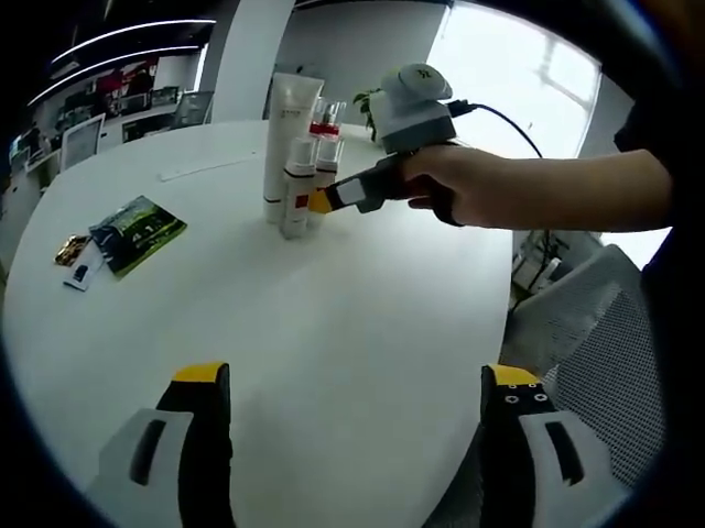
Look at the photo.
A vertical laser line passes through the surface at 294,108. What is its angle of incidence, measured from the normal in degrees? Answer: 83
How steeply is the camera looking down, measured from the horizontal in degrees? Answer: 39
